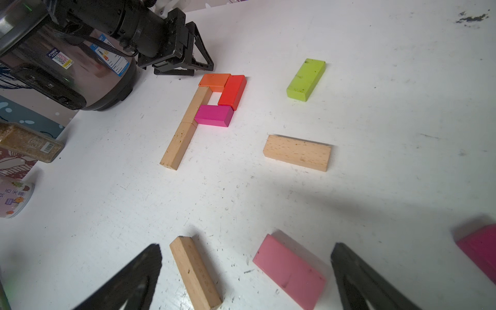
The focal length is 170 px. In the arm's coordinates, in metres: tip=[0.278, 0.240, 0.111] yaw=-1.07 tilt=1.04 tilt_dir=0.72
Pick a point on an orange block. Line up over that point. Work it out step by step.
Orange block: pixel (214, 80)
Going straight down, the gripper lands at: (278, 258)
Error right in the picture ~ -0.091 m
Error up in the picture ~ 0.261 m
Picture right, in the arm's axes = (cos(yaw), sin(yaw)) = (cos(-1.07), sin(-1.07)) = (0.480, -0.877)
Picture up, in the arm's axes = (-sin(yaw), cos(yaw)) = (0.877, 0.480)
Move = error right * picture right + error up * picture up = -0.091 * (0.480, -0.877) + 0.261 * (0.877, 0.480) = (0.185, 0.205) m
Target = tip + move = (0.278, 0.240) + (0.185, 0.205) = (0.463, 0.445) m
Distance to move = sqrt(0.185**2 + 0.205**2) = 0.276 m
Lined up already (within 0.02 m)? 0.276 >= 0.02, so no
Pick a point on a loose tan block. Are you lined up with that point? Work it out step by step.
Loose tan block: pixel (194, 271)
Going straight down, the gripper lands at: (278, 258)
Error right in the picture ~ -0.084 m
Error up in the picture ~ -0.011 m
Picture right, in the arm's axes = (cos(yaw), sin(yaw)) = (cos(-1.07), sin(-1.07)) = (0.480, -0.877)
Picture up, in the arm's axes = (-sin(yaw), cos(yaw)) = (0.877, 0.480)
Move = error right * picture right + error up * picture up = -0.084 * (0.480, -0.877) + (-0.011) * (0.877, 0.480) = (-0.050, 0.068) m
Target = tip + move = (0.278, 0.240) + (-0.050, 0.068) = (0.228, 0.308) m
Distance to move = sqrt((-0.050)**2 + 0.068**2) = 0.084 m
Lined up (within 0.02 m)? 0.084 >= 0.02, so no
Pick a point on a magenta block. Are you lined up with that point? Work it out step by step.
Magenta block: pixel (213, 115)
Going straight down, the gripper lands at: (278, 258)
Error right in the picture ~ -0.086 m
Error up in the picture ~ 0.185 m
Picture right, in the arm's axes = (cos(yaw), sin(yaw)) = (cos(-1.07), sin(-1.07)) = (0.480, -0.877)
Picture up, in the arm's axes = (-sin(yaw), cos(yaw)) = (0.877, 0.480)
Move = error right * picture right + error up * picture up = -0.086 * (0.480, -0.877) + 0.185 * (0.877, 0.480) = (0.121, 0.164) m
Target = tip + move = (0.278, 0.240) + (0.121, 0.164) = (0.399, 0.404) m
Distance to move = sqrt(0.121**2 + 0.164**2) = 0.204 m
Lined up (within 0.02 m)? 0.204 >= 0.02, so no
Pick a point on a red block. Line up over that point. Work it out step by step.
Red block: pixel (232, 91)
Going straight down, the gripper lands at: (278, 258)
Error right in the picture ~ -0.055 m
Error up in the picture ~ 0.223 m
Picture right, in the arm's axes = (cos(yaw), sin(yaw)) = (cos(-1.07), sin(-1.07)) = (0.480, -0.877)
Picture up, in the arm's axes = (-sin(yaw), cos(yaw)) = (0.877, 0.480)
Move = error right * picture right + error up * picture up = -0.055 * (0.480, -0.877) + 0.223 * (0.877, 0.480) = (0.169, 0.155) m
Target = tip + move = (0.278, 0.240) + (0.169, 0.155) = (0.447, 0.395) m
Distance to move = sqrt(0.169**2 + 0.155**2) = 0.229 m
Lined up already (within 0.02 m)? 0.229 >= 0.02, so no
